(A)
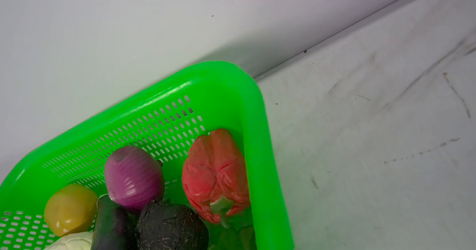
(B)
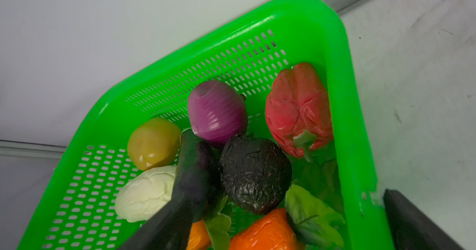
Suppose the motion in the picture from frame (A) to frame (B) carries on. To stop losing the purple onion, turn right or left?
right

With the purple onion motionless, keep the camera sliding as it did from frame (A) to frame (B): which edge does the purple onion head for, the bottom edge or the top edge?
the top edge

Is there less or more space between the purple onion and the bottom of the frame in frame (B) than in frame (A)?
more

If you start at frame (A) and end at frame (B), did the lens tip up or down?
down

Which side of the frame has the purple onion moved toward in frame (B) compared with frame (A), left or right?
right

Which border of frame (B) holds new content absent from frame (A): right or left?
left

